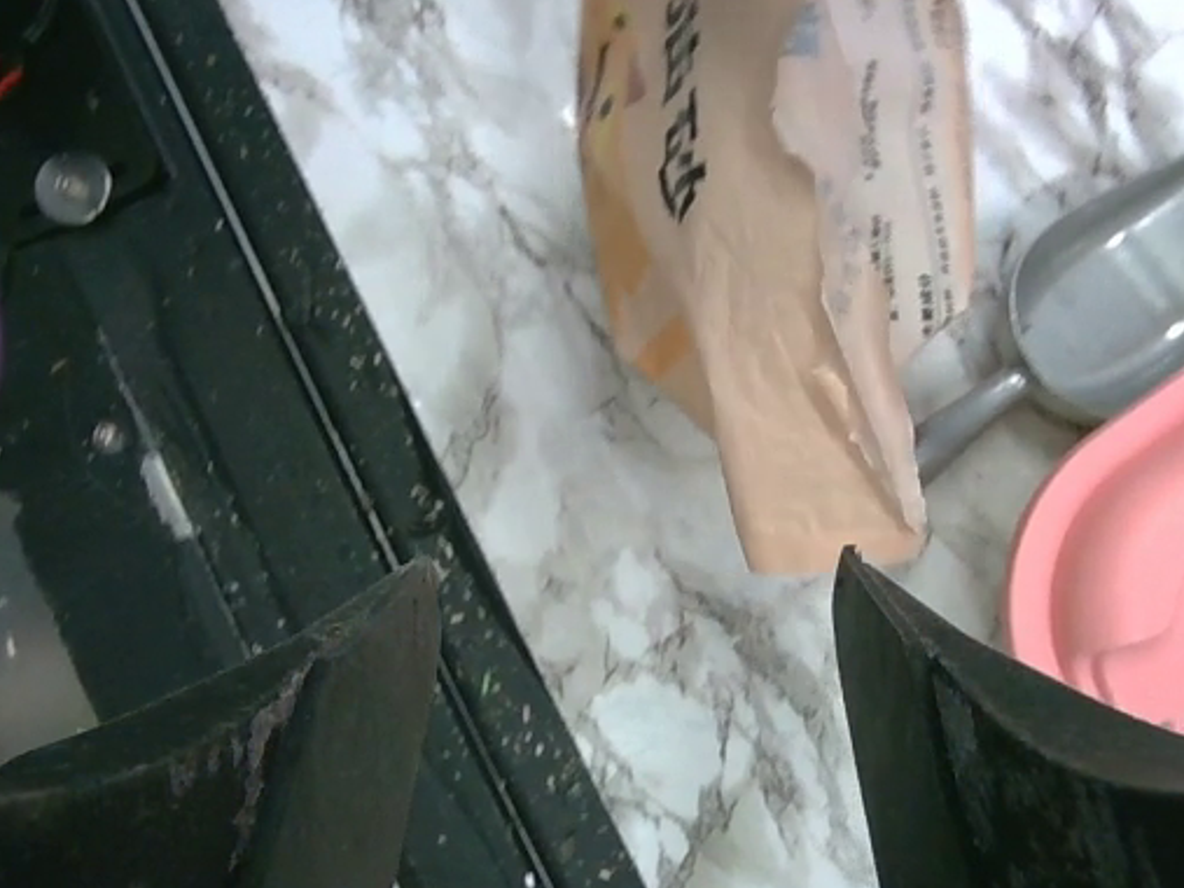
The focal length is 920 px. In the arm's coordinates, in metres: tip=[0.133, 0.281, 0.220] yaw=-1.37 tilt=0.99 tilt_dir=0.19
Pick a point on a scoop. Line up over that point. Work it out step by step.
Scoop: pixel (1157, 274)
Where the gripper would land: (652, 581)
Error right in the picture ≈ 0.201 m
Error up in the picture ≈ 0.117 m
Picture right, in the arm's axes = (cos(yaw), sin(yaw)) = (cos(-1.37), sin(-1.37)) = (0.199, -0.980)
Picture up, in the arm's axes = (-sin(yaw), cos(yaw)) = (0.980, 0.199)
Move = error right * picture right + error up * picture up = 0.201 * (0.199, -0.980) + 0.117 * (0.980, 0.199) = (0.155, -0.174) m
Target = tip + move = (0.133, 0.281) + (0.155, -0.174) = (0.288, 0.107) m
Length of the move = sqrt(0.155^2 + (-0.174)^2) = 0.233 m
Already lined up (within 0.02 m)? 0.233 >= 0.02, so no
